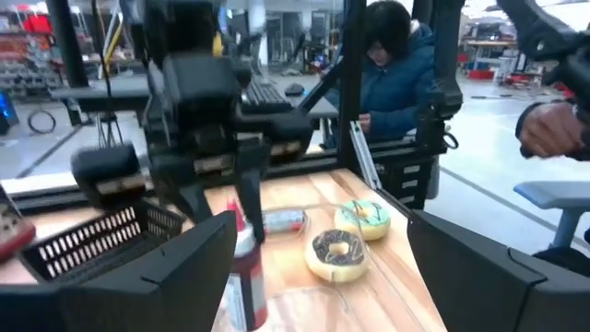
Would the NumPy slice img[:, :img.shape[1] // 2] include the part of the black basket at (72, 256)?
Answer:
yes
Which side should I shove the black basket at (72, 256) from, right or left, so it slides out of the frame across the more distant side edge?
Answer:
left
